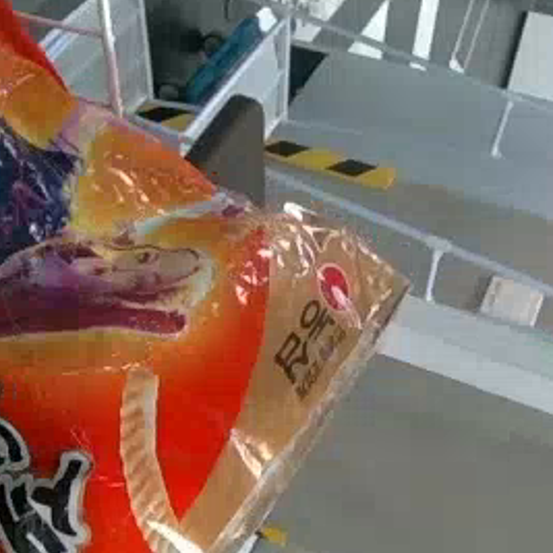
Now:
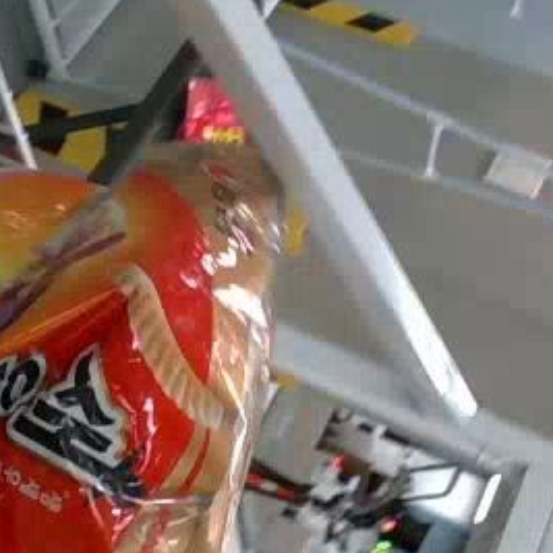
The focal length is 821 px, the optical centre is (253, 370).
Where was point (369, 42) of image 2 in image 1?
[351, 184]
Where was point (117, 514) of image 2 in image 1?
moved
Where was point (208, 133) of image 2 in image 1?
hidden
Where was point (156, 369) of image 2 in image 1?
moved
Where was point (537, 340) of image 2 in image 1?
[550, 474]
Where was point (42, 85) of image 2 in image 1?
hidden
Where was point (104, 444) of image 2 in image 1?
moved
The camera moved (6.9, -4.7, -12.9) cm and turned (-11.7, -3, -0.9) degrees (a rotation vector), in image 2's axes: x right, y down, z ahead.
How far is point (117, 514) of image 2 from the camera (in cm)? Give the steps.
Same point in image 1: it moved, so can't triangulate
Depth ~ 14.8 cm
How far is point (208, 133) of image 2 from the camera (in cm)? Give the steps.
Same point in image 1: hidden, so can't triangulate
Depth ~ 110.8 cm
